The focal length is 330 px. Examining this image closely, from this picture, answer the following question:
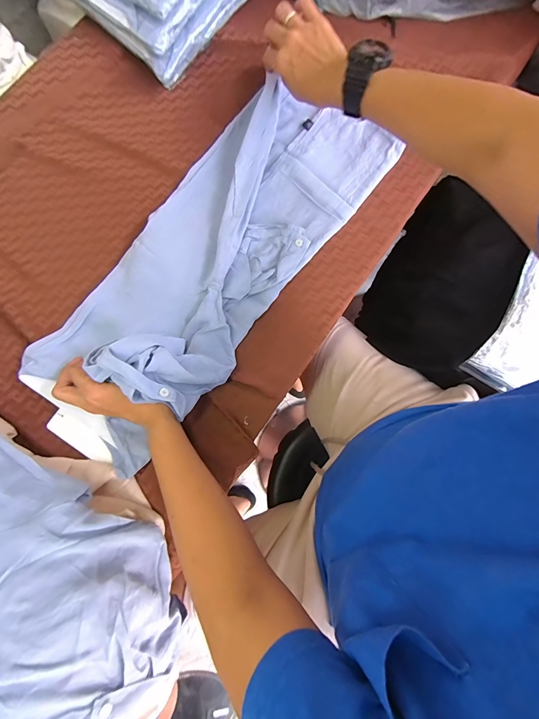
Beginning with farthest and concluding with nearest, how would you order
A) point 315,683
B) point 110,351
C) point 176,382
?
point 176,382 → point 110,351 → point 315,683

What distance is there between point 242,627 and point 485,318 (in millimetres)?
474

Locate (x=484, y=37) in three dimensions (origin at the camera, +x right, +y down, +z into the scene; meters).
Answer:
(0.350, -0.524, 0.535)

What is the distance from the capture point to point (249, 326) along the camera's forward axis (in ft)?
1.517

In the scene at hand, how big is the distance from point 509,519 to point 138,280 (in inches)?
18.45

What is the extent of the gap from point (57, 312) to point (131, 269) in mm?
124

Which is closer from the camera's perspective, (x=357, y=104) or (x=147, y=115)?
(x=357, y=104)

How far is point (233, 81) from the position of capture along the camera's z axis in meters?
0.553

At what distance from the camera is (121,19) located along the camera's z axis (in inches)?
18.48

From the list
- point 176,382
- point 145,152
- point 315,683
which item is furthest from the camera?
point 145,152

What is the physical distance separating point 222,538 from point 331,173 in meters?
0.522

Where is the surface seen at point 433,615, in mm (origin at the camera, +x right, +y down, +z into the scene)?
(116, 181, 232)

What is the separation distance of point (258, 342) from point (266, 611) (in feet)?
1.011

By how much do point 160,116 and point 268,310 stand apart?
36.6 cm

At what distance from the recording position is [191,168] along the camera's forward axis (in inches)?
20.00

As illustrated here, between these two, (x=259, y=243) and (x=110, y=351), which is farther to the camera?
(x=259, y=243)

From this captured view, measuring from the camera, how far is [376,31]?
54.6cm

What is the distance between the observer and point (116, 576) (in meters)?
0.340

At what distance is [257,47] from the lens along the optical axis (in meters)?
0.541

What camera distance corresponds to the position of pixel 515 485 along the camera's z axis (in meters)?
0.227

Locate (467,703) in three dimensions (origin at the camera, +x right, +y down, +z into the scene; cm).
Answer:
(11.2, 19.5, 18.6)

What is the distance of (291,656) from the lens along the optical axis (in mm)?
235
